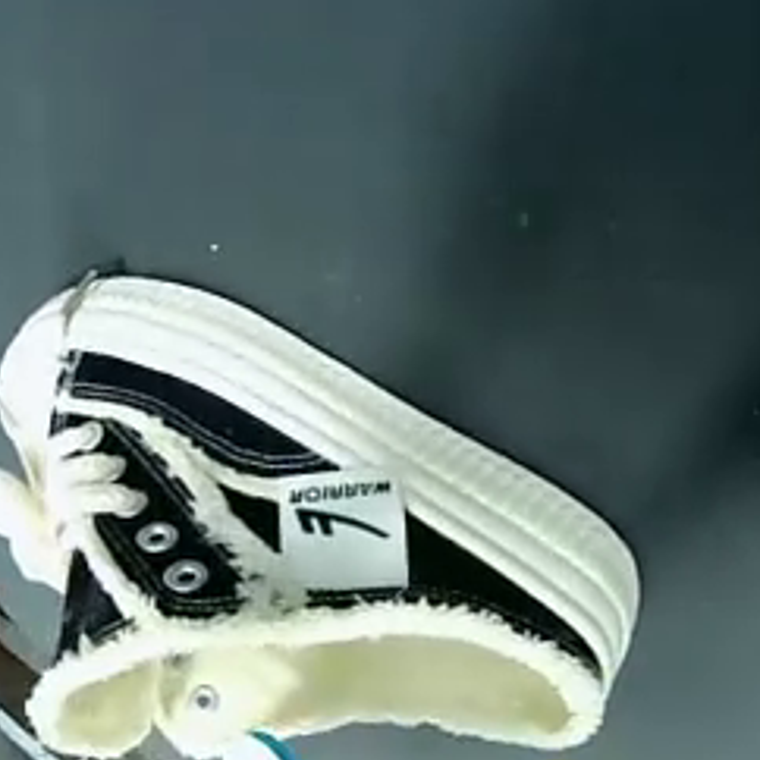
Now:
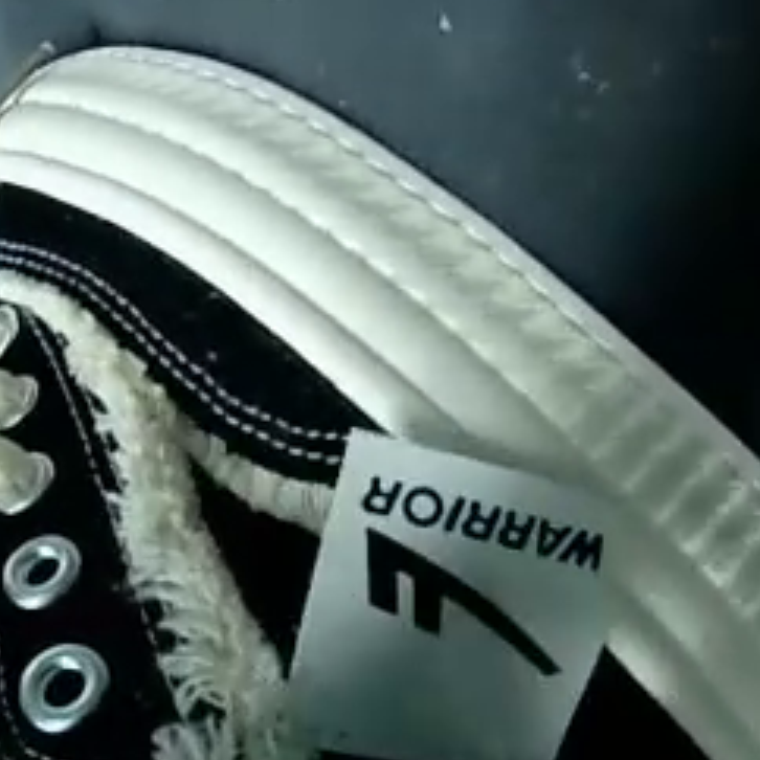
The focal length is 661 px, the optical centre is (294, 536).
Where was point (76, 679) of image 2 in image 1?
[191, 574]
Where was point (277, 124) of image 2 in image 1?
[244, 324]
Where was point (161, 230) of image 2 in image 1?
[191, 374]
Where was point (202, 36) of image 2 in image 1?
[192, 276]
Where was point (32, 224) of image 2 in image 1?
[111, 374]
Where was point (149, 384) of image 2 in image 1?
[193, 449]
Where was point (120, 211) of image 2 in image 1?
[167, 366]
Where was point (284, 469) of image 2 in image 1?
[269, 475]
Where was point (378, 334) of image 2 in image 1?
[307, 416]
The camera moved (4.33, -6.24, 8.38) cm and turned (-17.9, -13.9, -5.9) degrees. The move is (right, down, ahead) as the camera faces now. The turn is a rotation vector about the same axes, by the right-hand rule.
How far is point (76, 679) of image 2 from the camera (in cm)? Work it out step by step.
Match in image 1: (191, 574)
Lens distortion: too large to triangulate
Depth by eye ≈ 8.0 cm
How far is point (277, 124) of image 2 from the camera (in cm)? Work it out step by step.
Match in image 1: (244, 324)
Lens distortion: too large to triangulate
Depth by eye ≈ 8.7 cm
